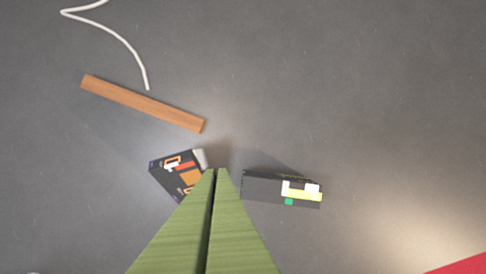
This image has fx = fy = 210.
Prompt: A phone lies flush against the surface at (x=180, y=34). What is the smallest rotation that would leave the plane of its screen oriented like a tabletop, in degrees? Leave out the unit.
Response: 0

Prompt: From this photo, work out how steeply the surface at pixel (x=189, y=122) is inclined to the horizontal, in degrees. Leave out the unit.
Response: 0

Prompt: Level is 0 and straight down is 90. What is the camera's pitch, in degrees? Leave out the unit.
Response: 88

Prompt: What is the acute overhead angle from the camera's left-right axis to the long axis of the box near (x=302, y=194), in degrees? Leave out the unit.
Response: 8

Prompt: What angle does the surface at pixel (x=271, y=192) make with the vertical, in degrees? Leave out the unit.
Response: 90

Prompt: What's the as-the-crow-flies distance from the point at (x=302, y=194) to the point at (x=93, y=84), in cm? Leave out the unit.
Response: 45.4

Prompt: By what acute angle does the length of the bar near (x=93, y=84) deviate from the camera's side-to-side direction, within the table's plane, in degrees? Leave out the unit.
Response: 21

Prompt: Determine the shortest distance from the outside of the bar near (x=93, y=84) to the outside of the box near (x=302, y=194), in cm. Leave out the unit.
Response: 11.5

